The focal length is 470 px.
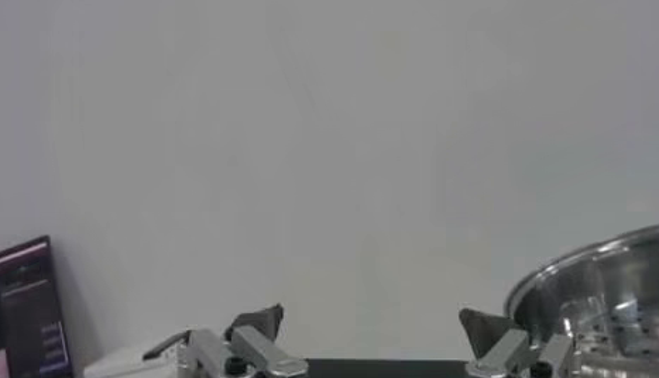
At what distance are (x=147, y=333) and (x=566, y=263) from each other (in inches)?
26.71

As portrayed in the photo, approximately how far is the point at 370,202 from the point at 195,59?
360mm

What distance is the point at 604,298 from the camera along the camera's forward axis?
46.7cm

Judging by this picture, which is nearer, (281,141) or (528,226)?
(528,226)

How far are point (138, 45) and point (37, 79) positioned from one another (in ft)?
0.658

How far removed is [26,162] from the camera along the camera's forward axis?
84.2 cm

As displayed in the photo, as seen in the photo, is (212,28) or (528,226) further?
(212,28)

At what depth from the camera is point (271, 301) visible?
757mm

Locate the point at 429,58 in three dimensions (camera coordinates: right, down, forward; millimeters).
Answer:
(147, -190, 676)

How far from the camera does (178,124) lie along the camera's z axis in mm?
775

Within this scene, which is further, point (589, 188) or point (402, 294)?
point (402, 294)

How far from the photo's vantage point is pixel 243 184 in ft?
2.484

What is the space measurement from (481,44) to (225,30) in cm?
39.4

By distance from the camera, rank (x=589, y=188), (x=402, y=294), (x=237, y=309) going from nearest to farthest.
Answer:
1. (x=589, y=188)
2. (x=402, y=294)
3. (x=237, y=309)

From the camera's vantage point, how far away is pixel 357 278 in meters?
0.723

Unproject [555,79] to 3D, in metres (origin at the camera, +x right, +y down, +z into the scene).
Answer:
(0.318, -0.153, 0.636)

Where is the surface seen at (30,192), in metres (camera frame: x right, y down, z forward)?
(-0.525, 0.007, 0.844)

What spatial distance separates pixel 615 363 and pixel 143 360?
0.654 meters

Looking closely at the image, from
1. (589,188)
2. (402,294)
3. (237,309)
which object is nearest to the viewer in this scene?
(589,188)

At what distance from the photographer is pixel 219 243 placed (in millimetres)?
772

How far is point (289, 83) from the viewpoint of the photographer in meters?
0.728

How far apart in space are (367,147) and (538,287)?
336mm

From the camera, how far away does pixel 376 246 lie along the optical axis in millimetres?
713
